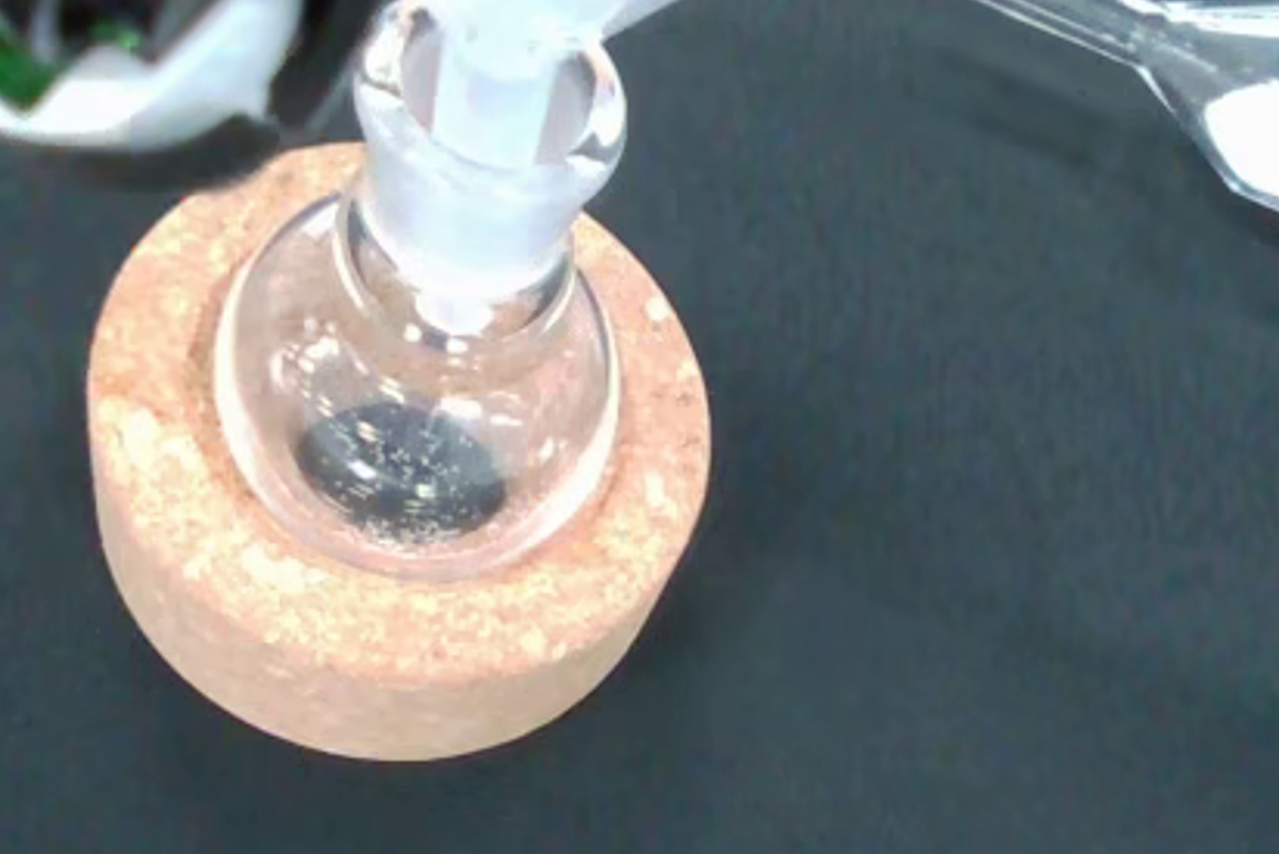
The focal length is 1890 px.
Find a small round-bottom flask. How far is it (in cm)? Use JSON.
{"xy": [420, 389], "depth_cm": 22.3}
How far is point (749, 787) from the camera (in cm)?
26.7
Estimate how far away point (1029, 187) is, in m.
0.320
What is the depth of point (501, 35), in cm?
17.4
